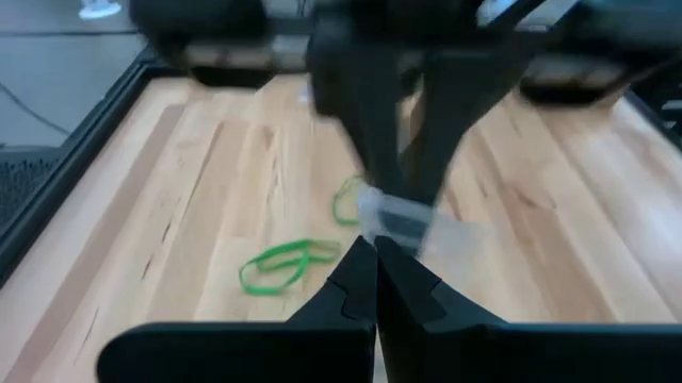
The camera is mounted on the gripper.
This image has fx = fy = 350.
1. Determine whether the point at column 278, row 109 or the point at column 25, row 218 is closer to the camera.
point at column 25, row 218
2. Determine whether the point at column 418, row 196 or the point at column 317, row 140 is closer to the camera.
point at column 418, row 196
3. Determine whether the point at column 165, row 246 or the point at column 483, row 123 is closer to the camera.
point at column 165, row 246
4. Is distance camera to the point at column 108, row 159 smaller than 200 mm? True or false?
False
